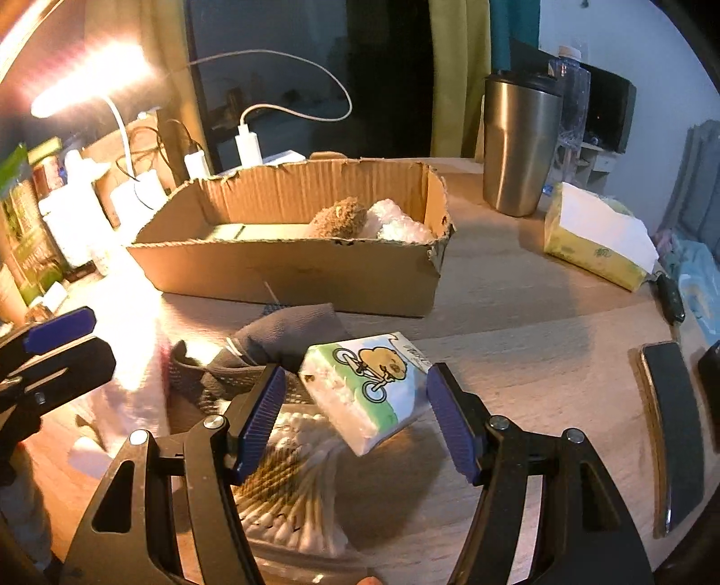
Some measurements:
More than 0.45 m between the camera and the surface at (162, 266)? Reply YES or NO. NO.
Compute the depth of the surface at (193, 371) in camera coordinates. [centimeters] 14.8
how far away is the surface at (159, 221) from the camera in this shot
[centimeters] 22.0
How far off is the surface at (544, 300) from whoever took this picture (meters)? 0.187
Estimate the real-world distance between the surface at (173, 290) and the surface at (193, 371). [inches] 4.5
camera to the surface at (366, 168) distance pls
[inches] 9.2
